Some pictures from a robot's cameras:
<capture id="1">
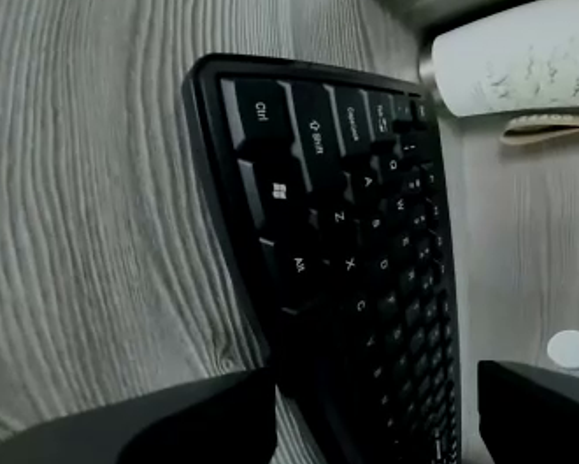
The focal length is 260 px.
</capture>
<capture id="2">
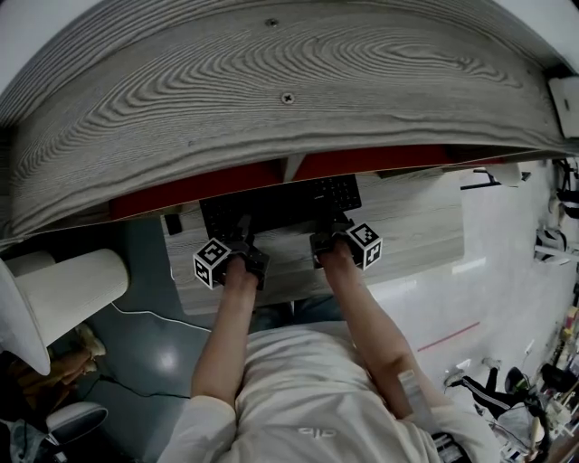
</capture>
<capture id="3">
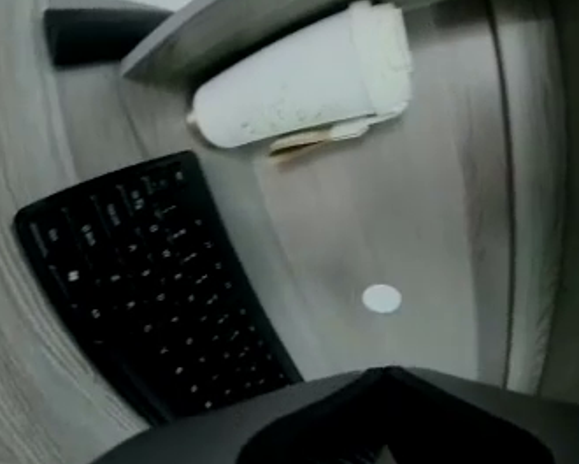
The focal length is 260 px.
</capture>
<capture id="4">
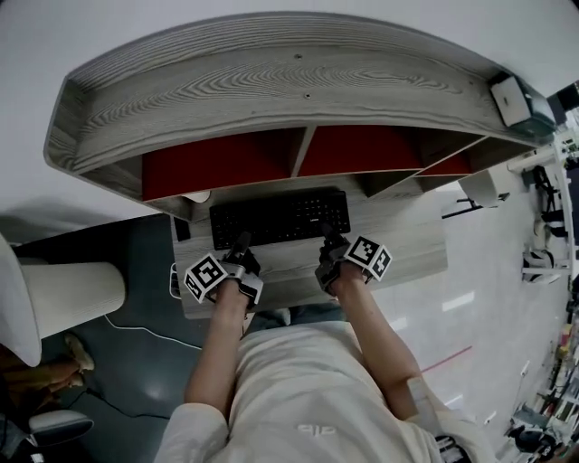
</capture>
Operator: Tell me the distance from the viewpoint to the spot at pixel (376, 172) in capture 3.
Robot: Approximately 26.4 cm.
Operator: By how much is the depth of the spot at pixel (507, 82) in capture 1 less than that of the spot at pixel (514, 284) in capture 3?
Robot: 11.2 cm.
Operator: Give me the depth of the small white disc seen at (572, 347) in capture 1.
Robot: Approximately 14.7 cm.
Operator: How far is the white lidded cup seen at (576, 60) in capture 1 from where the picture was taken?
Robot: Approximately 7.6 cm.
